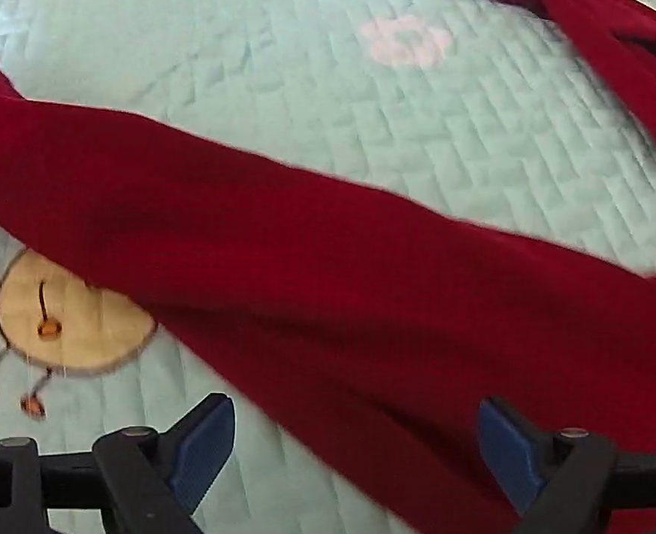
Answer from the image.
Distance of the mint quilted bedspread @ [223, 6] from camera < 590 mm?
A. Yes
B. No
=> A
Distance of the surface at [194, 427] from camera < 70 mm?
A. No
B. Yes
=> A
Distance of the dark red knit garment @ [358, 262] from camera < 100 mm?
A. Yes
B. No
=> B
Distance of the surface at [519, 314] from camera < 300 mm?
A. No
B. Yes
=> B
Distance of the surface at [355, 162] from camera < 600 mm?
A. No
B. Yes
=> B
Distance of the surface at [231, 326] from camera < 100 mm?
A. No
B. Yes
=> A
